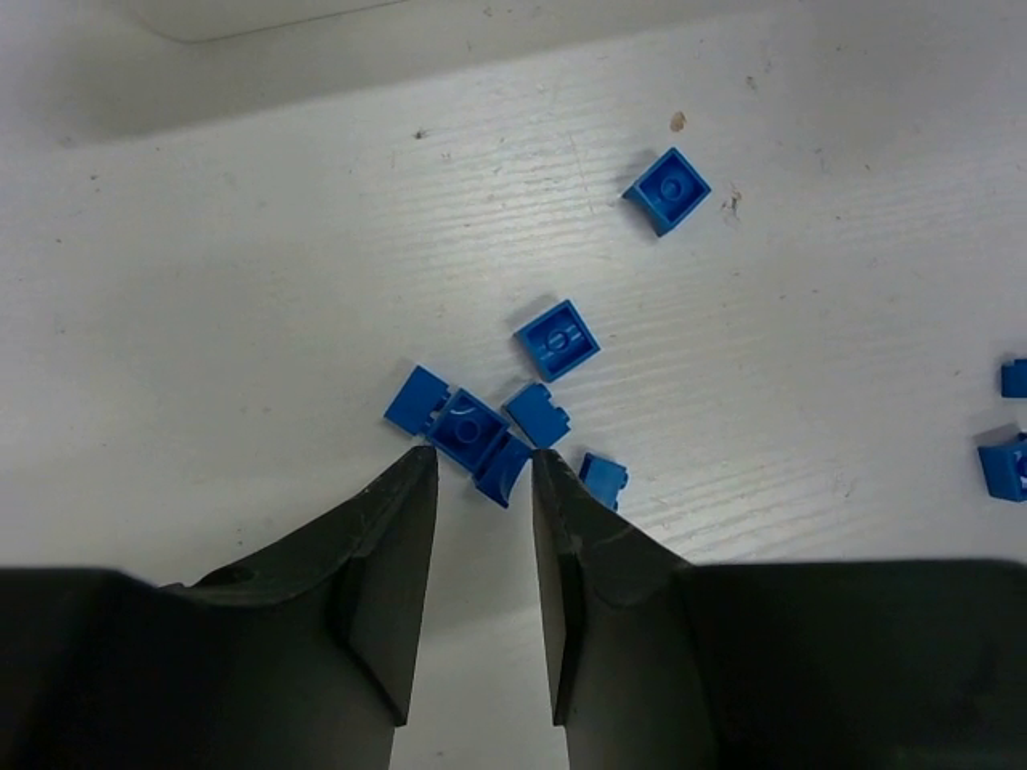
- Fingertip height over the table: 1.7 centimetres
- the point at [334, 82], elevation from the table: 0.0 centimetres
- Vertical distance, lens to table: 16.6 centimetres
